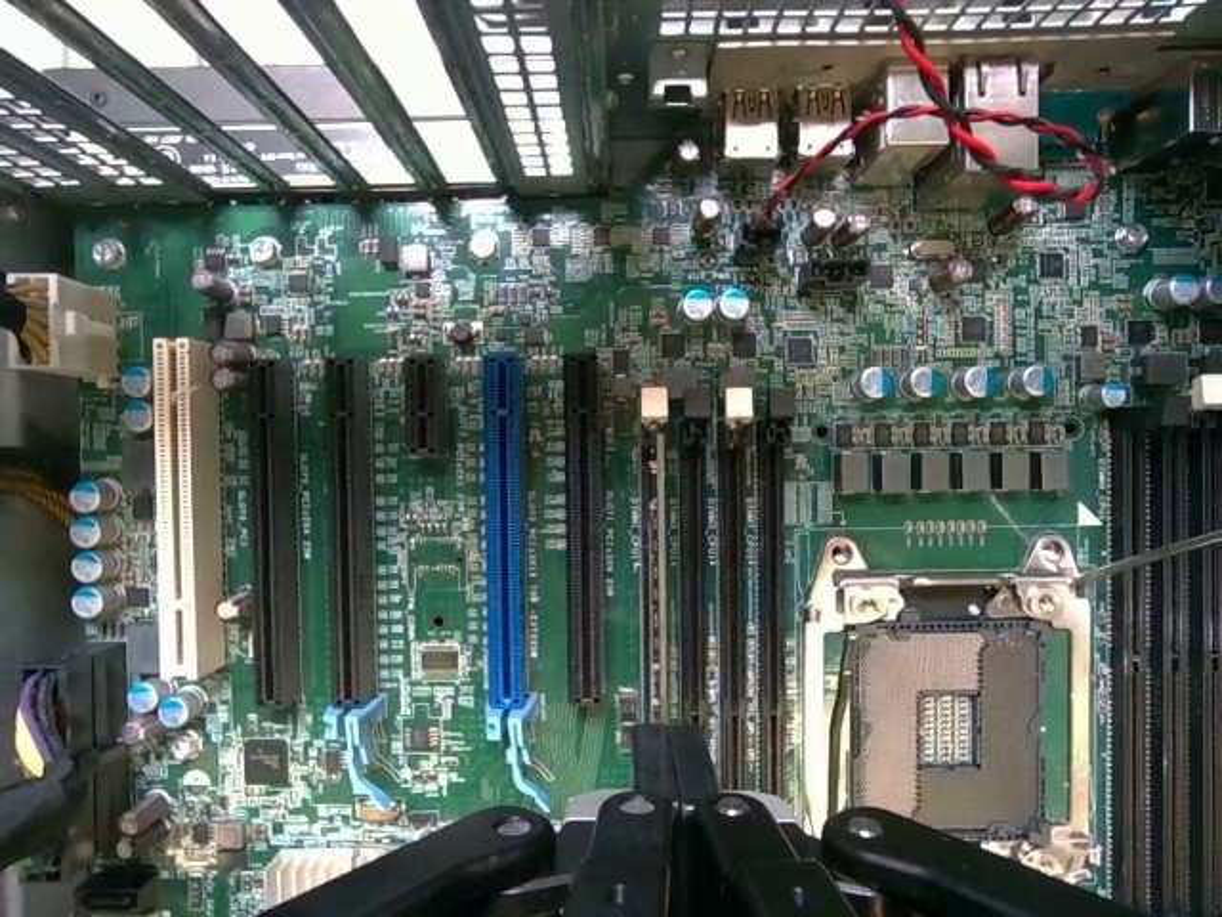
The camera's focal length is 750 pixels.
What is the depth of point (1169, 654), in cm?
19.7
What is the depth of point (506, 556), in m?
0.19
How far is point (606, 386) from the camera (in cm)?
20.0
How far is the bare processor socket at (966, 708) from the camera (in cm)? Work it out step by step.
Actual span ≈ 7.7 cm
Edges: (805, 710), (1090, 707)
Span in pixels = sqrt((1090 - 805)^2 + (710 - 707)^2) = 285 px
Depth = focal length * actual span / span in pixels = 750 * 7.7 / 285 = 20.3 cm
